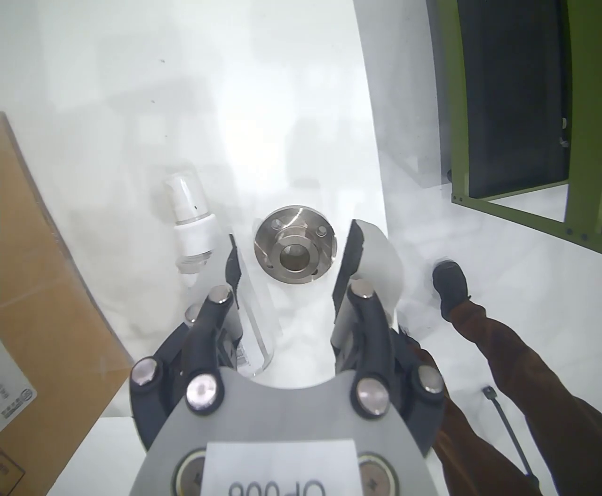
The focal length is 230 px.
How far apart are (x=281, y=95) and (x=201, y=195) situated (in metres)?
0.07

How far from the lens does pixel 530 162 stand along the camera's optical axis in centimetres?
53.7

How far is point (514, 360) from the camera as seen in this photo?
1.773 feet

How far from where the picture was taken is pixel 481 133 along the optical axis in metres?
0.53

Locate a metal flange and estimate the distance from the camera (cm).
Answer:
(296,250), 14.2 cm

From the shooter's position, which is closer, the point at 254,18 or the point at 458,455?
the point at 254,18

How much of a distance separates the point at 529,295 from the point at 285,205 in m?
1.19

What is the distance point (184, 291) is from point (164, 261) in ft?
0.10

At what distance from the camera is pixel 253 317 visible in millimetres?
176

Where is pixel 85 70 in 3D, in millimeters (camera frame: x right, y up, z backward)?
(-129, 104, -127)

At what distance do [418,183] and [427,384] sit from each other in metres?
0.79

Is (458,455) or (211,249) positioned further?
(458,455)

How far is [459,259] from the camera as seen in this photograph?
2.622 feet

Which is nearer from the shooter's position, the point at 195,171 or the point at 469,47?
the point at 195,171

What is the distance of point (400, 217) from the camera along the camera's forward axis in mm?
759

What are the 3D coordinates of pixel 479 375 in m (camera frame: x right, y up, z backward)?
(0.890, -0.663, -0.997)

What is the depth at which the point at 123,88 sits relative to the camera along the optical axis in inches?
5.16

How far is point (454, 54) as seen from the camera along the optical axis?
499 millimetres
